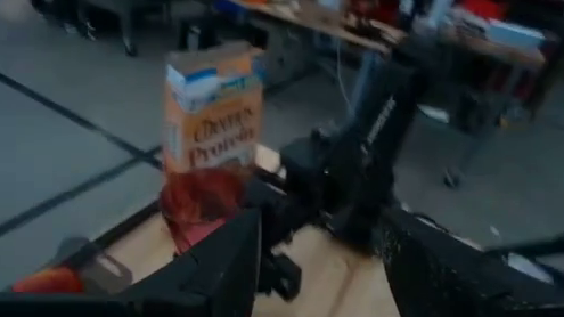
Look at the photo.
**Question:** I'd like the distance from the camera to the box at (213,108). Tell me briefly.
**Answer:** About 1.9 feet.

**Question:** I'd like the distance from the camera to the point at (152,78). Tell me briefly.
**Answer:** About 11.1 feet.

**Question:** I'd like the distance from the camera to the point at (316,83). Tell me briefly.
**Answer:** About 13.0 feet.

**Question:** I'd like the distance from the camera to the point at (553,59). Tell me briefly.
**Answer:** About 12.7 feet.

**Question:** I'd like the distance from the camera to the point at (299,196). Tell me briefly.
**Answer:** About 1.6 feet.

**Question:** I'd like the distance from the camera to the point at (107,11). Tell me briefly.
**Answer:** About 13.1 feet.

